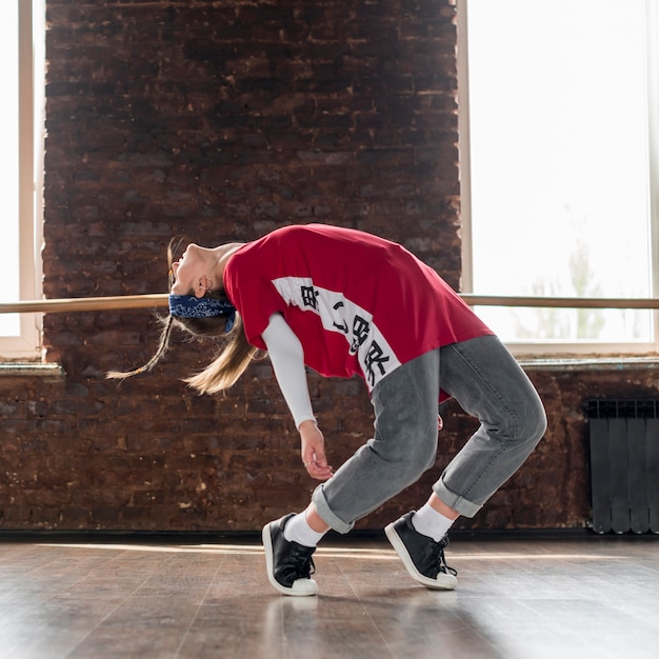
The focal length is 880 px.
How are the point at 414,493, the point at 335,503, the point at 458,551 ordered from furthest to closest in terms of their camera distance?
the point at 414,493 > the point at 458,551 > the point at 335,503

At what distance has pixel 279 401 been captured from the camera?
3.62 metres

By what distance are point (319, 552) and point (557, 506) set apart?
3.82 feet

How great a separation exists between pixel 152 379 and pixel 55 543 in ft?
2.47

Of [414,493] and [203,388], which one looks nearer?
[203,388]

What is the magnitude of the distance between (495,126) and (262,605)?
111 inches

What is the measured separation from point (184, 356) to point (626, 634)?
246 cm

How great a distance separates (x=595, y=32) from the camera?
4098mm

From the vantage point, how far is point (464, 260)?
390 cm

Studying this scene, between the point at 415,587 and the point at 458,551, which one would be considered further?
the point at 458,551

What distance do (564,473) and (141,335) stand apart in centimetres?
185

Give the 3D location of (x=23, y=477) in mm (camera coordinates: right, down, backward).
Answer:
(-1259, 609, -3607)

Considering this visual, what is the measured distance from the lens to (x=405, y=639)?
147 cm

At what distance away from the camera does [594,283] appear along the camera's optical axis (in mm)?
3973

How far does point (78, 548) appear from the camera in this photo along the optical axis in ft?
10.1

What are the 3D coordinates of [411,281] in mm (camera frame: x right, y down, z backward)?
(184, -108, -1979)

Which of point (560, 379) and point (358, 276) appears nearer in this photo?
point (358, 276)

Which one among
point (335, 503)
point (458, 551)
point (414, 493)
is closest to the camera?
point (335, 503)

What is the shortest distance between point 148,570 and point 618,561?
54.0 inches

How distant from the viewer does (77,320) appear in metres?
3.68

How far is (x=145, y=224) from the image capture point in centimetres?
369

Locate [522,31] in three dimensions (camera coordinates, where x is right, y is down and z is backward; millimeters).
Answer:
(901, -1391, -4086)

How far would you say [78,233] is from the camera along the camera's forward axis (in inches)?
146
